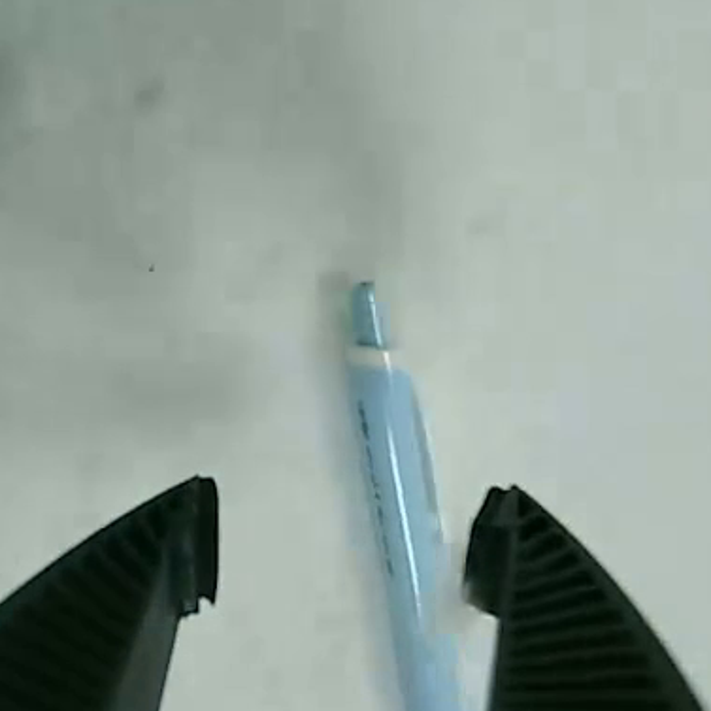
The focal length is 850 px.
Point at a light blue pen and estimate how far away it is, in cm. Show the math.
Pixel: (402, 487)
Endpoints: (384, 568), (448, 557)
Apparent span = √((448 - 384)² + (568 - 557)²) = 65 px
Real span ≈ 1.4 cm
Depth = focal length · real span / apparent span = 850 · 1.4 / 65 = 18.3 cm
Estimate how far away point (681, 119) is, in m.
0.164
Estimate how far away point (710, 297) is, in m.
0.177
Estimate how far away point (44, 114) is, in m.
0.140
